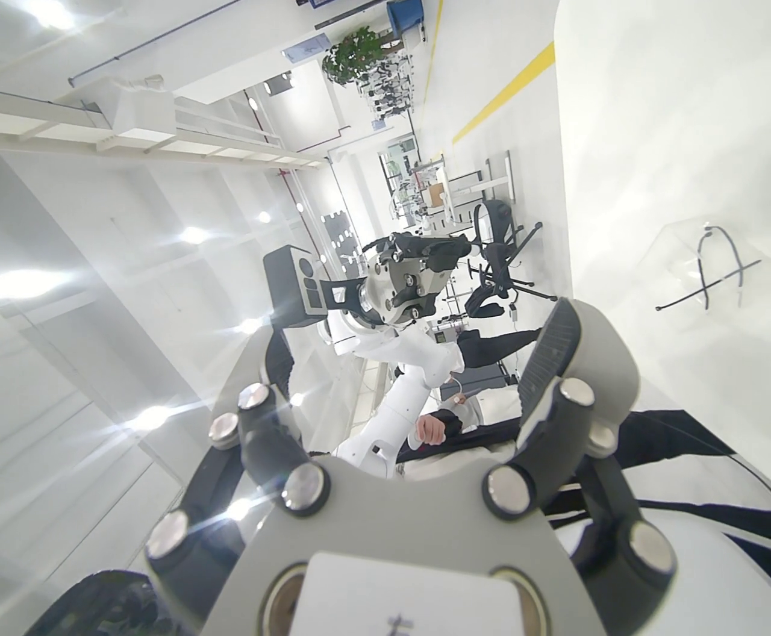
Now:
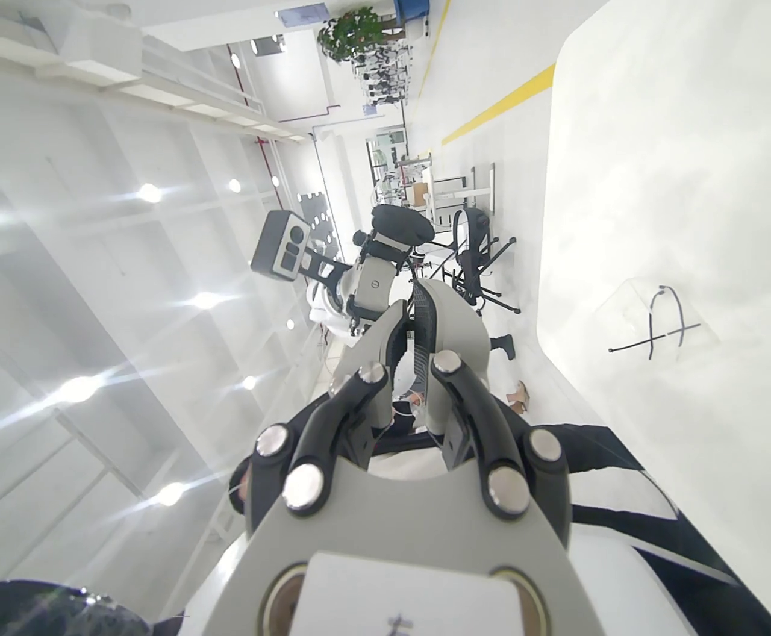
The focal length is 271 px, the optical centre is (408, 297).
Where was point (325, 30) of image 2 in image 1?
[328, 57]
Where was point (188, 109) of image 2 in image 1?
[217, 155]
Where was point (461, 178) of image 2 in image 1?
[476, 172]
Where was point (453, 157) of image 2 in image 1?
[466, 153]
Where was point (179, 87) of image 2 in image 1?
[208, 137]
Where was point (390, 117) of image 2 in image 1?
[399, 127]
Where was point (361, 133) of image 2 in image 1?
[373, 148]
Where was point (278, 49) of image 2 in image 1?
[289, 85]
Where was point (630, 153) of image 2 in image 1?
[649, 92]
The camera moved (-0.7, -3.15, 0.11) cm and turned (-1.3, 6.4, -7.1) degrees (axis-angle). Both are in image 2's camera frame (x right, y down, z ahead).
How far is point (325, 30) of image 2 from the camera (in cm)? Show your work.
Match in image 1: (328, 57)
Lens distortion: small
Corrected for the turn = (328, 57) rotated by (1.3, -6.4, 7.1) degrees = (325, 27)
Parallax in y = 27 − 30 = -3 px, too small to triangulate
Depth by eye ≈ 457.4 cm
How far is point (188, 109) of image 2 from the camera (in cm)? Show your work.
Match in image 1: (217, 155)
Lens distortion: small
Corrected for the turn = (217, 155) rotated by (1.3, -6.4, 7.1) degrees = (187, 107)
Parallax in y = 107 − 109 = -2 px, too small to triangulate
Depth by eye ≈ 448.5 cm
